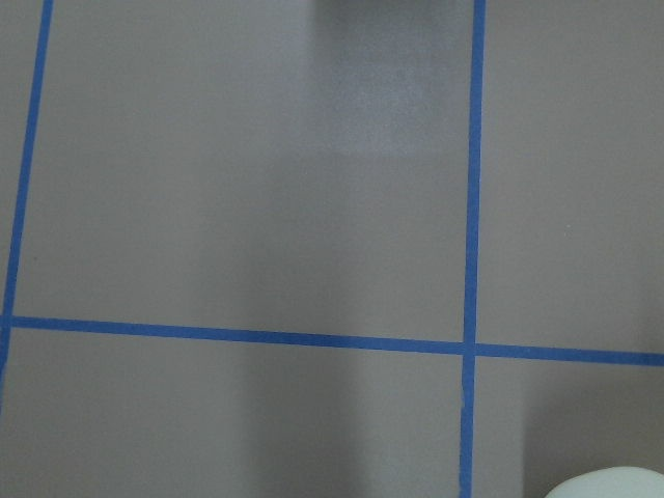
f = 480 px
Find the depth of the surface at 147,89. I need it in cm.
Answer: 43.7 cm
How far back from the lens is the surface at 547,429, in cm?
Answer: 38.2 cm
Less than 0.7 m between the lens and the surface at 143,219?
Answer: Yes
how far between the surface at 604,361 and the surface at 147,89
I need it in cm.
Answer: 45.5 cm
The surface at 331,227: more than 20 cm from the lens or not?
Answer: Yes
